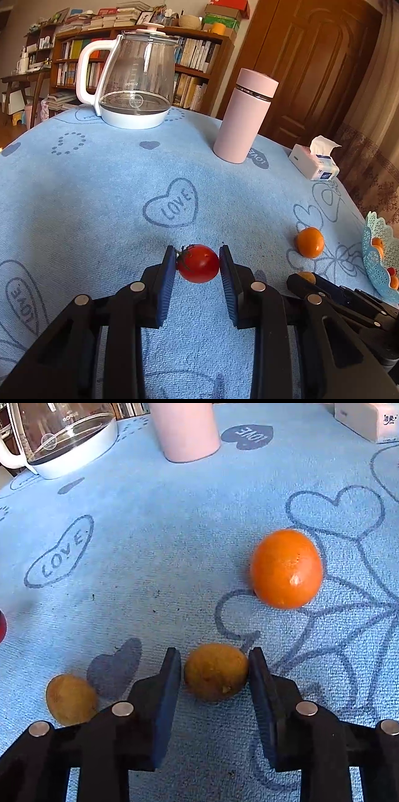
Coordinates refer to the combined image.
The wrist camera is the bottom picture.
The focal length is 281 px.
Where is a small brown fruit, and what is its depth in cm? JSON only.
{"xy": [216, 671], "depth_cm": 10.9}
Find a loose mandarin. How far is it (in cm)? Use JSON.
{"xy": [286, 568], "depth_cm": 12.5}
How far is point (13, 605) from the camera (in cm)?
18.5
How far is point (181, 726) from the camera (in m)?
0.115
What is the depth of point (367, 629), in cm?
12.4
